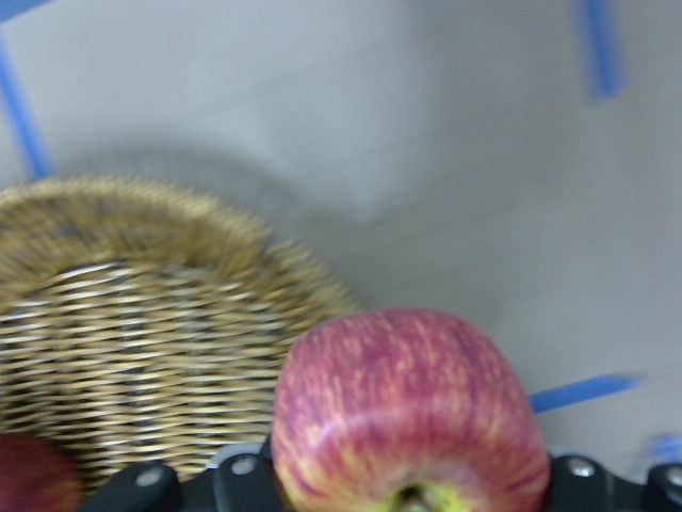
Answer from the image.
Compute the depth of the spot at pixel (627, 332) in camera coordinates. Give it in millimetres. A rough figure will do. 202 mm
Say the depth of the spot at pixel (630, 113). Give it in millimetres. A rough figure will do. 182 mm
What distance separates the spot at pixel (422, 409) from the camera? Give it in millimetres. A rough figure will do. 100 mm
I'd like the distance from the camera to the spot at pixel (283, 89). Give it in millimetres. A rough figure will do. 185 mm
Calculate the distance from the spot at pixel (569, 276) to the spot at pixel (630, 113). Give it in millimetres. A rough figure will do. 65 mm
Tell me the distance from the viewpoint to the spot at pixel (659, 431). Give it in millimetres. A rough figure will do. 210 mm
